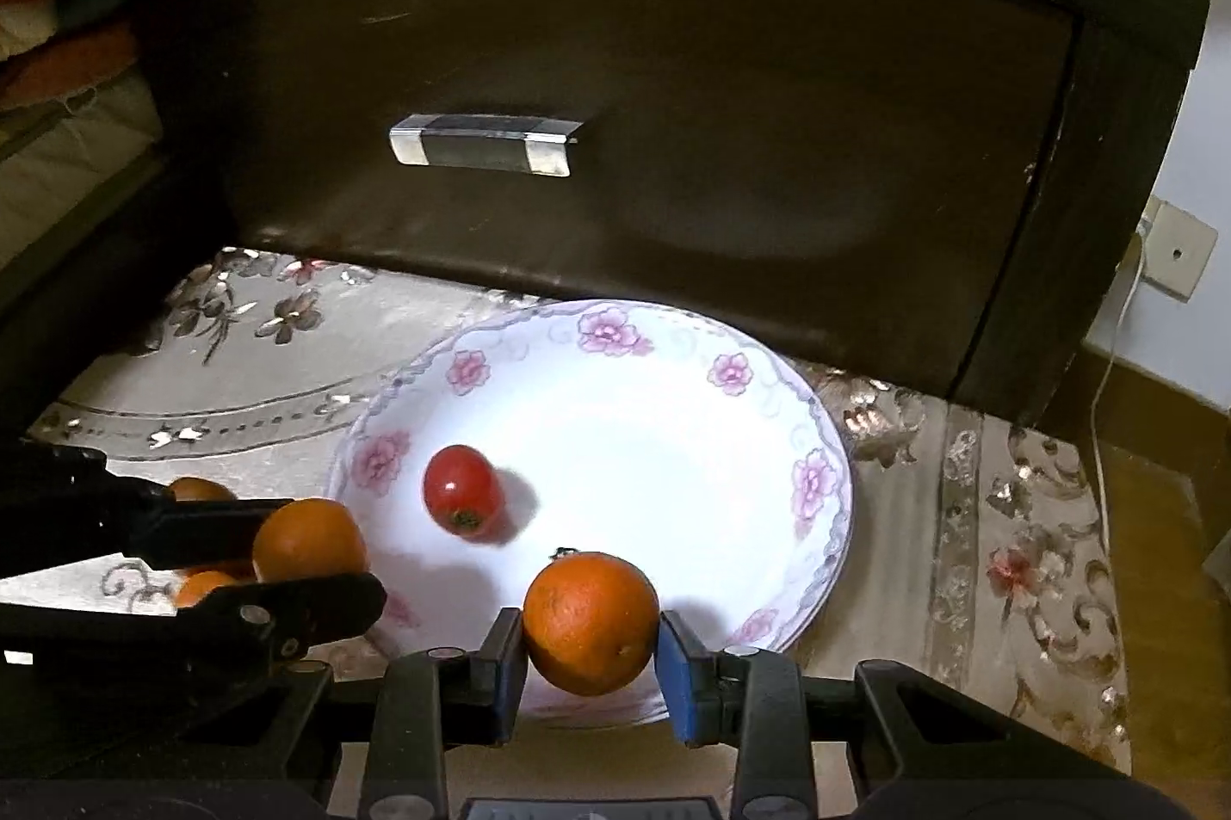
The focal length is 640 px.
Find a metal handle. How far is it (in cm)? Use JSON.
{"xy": [486, 141], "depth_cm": 23.7}
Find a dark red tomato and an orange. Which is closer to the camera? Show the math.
Dark red tomato: at (462, 495), depth: about 21.0 cm
Orange: at (591, 607), depth: about 12.8 cm
Depths: 12.8 < 21.0
Closer to the camera: orange
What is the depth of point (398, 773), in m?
0.06
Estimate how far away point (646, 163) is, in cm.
23.9
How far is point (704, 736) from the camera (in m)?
0.10
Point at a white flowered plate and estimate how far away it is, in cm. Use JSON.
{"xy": [644, 433], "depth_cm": 24.9}
